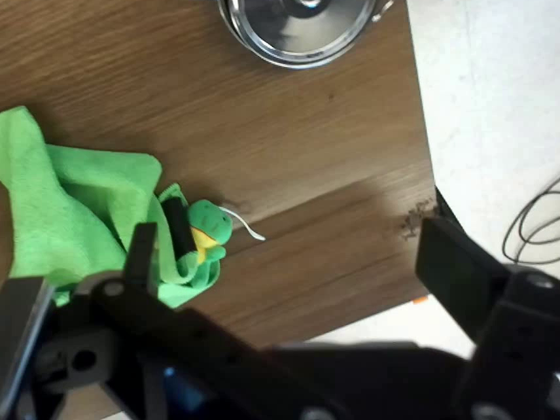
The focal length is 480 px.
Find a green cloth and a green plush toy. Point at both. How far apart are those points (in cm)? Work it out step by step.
Green cloth: at (82, 196), depth ≈ 37.7 cm
Green plush toy: at (210, 222), depth ≈ 39.5 cm
Gap in the image plane ≈ 10.3 cm
Depth gap = 39.5 − 37.7 = 1.8 cm
Total distance = √(gap in the image plane² + depth gap²) = √(10.3² + 1.8²) = 10.5 cm
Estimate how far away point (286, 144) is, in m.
0.398
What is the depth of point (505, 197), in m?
1.415
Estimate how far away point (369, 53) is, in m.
0.372
